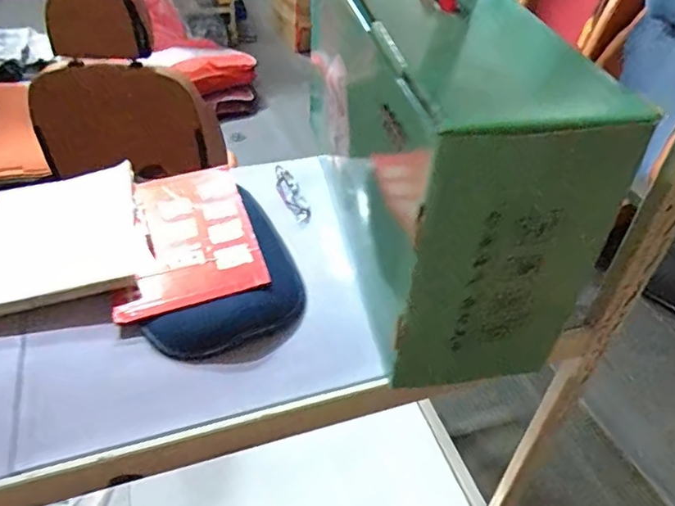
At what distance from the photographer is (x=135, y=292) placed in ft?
2.300

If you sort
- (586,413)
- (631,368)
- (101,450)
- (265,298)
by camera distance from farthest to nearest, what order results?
(631,368) → (586,413) → (265,298) → (101,450)

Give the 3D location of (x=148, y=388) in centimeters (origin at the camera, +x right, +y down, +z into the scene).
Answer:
(-21.4, 15.4, 62.1)

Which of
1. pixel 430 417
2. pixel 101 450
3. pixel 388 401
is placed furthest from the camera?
pixel 430 417

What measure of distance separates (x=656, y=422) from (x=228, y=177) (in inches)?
53.92

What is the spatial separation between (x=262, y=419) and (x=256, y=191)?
42.8 centimetres

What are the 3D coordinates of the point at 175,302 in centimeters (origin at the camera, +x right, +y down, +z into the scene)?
(-20.6, 6.3, 69.8)

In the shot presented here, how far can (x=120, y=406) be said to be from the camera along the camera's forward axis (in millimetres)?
608

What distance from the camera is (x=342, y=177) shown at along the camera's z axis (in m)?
0.896

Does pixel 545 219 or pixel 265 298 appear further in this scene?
pixel 265 298

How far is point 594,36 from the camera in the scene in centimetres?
214.7

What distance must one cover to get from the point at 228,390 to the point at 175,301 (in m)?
0.148

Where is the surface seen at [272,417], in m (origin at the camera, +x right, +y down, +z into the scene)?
(-0.073, 0.184, 0.612)

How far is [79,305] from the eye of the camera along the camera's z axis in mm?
705

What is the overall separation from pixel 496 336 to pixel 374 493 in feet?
2.269

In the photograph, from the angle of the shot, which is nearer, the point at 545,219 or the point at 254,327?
the point at 545,219

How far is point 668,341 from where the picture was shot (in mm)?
1610

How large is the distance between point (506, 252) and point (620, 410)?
52.79 inches

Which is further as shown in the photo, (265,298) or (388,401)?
(265,298)

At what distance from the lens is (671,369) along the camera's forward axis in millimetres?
1579

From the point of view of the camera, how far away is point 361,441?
1.177m

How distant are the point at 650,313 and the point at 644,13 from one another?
1.067 metres

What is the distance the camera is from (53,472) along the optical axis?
55.5 centimetres
